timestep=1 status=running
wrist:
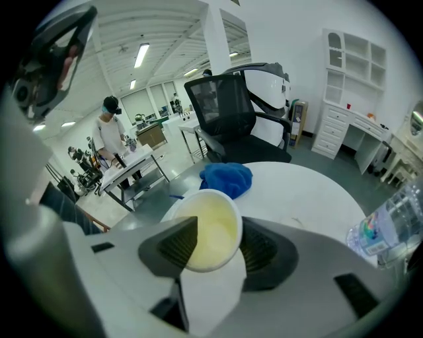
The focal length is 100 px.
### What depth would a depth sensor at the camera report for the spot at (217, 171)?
22.1 centimetres

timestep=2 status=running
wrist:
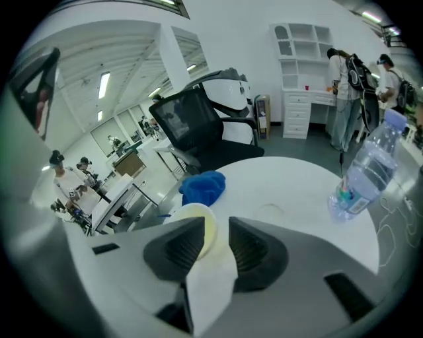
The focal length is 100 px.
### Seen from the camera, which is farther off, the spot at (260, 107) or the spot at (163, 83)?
the spot at (163, 83)

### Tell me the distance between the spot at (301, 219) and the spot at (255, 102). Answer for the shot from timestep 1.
88.7 centimetres

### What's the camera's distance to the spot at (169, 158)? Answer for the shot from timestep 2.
243.8 centimetres

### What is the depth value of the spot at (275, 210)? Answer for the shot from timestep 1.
17.2 centimetres

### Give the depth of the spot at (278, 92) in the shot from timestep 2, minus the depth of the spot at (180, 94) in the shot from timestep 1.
-338.0 centimetres

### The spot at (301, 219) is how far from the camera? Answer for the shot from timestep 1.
14.2 centimetres

